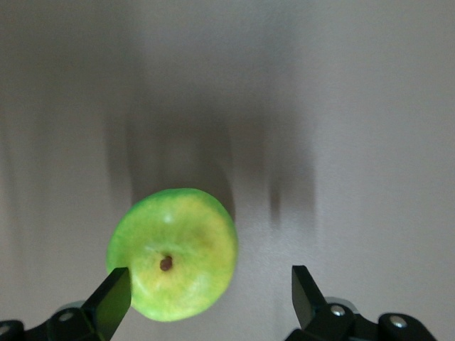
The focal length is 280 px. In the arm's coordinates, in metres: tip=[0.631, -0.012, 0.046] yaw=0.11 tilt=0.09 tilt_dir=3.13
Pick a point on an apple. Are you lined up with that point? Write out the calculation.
Apple: at (173, 253)
Going straight down, the gripper lands at: (211, 271)
Offset right in the picture ≈ -0.016 m
Offset up in the picture ≈ 0.019 m
Picture right, in the arm's axes = (cos(yaw), sin(yaw)) = (cos(0.11), sin(0.11)) = (0.994, 0.110)
Picture up, in the arm's axes = (-sin(yaw), cos(yaw)) = (-0.110, 0.994)
Move = offset right × picture right + offset up × picture up = -0.016 × (0.994, 0.110) + 0.019 × (-0.110, 0.994) = (-0.018, 0.017) m
New position = tip + move = (0.631, -0.012) + (-0.018, 0.017) = (0.613, 0.005) m
Length of the move = √((-0.018)² + 0.017²) = 0.025 m
Lined up (within 0.02 m)? 0.025 ≥ 0.02, so no
